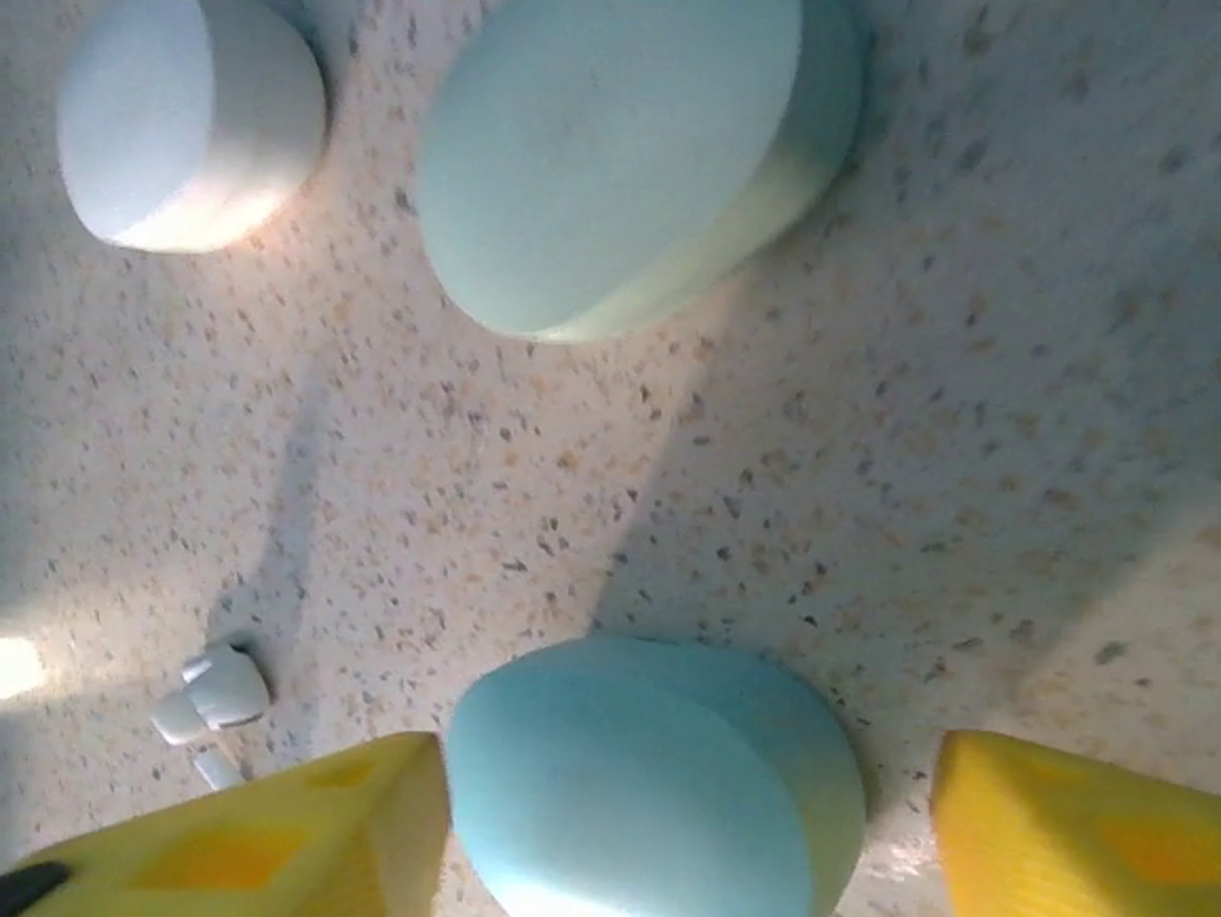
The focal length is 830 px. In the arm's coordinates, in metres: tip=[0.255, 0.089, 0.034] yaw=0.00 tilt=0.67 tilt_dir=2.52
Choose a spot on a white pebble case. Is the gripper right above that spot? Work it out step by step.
White pebble case: at (191, 113)
Where the gripper would land: (704, 767)
Gap right in the image ≈ -0.096 m
Gap up in the image ≈ 0.091 m
Image right, in the arm's axes = (cos(yaw), sin(yaw)) = (cos(0.00), sin(0.00)) = (1.000, 0.000)
Image up, in the arm's axes = (-sin(yaw), cos(yaw)) = (0.000, 1.000)
Move = gap right * image right + gap up * image up = -0.096 * (1.000, 0.000) + 0.091 * (0.000, 1.000) = (-0.096, 0.091) m
Goal = tip + move = (0.255, 0.089) + (-0.096, 0.091) = (0.159, 0.180) m
Length of the move = sqrt((-0.096)^2 + 0.091^2) = 0.132 m
Lined up (within 0.02 m)? 0.132 >= 0.02, so no
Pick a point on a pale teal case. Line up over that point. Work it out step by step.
Pale teal case: at (632, 136)
Where the gripper would land: (704, 767)
Gap right in the image ≈ -0.005 m
Gap up in the image ≈ 0.070 m
Image right, in the arm's axes = (cos(yaw), sin(yaw)) = (cos(0.00), sin(0.00)) = (1.000, 0.000)
Image up, in the arm's axes = (-sin(yaw), cos(yaw)) = (0.000, 1.000)
Move = gap right * image right + gap up * image up = -0.005 * (1.000, 0.000) + 0.070 * (0.000, 1.000) = (-0.005, 0.070) m
Goal = tip + move = (0.255, 0.089) + (-0.005, 0.070) = (0.250, 0.159) m
Length of the move = sqrt((-0.005)^2 + 0.070^2) = 0.070 m
Lined up already (within 0.02 m)? 0.070 >= 0.02, so no
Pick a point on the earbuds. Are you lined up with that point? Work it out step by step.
Earbuds: at (214, 704)
Where the gripper would land: (704, 767)
Gap right in the image ≈ -0.131 m
Gap up in the image ≈ -0.023 m (as if seen from straight overhead; perspective puts the point's pixel above the landing spot)
Image right, in the arm's axes = (cos(yaw), sin(yaw)) = (cos(0.00), sin(0.00)) = (1.000, 0.000)
Image up, in the arm's axes = (-sin(yaw), cos(yaw)) = (0.000, 1.000)
Move = gap right * image right + gap up * image up = -0.131 * (1.000, 0.000) + (-0.023) * (0.000, 1.000) = (-0.131, -0.023) m
Goal = tip + move = (0.255, 0.089) + (-0.131, -0.023) = (0.124, 0.066) m
Length of the move = sqrt((-0.131)^2 + (-0.023)^2) = 0.133 m
Lined up (within 0.02 m)? 0.133 >= 0.02, so no
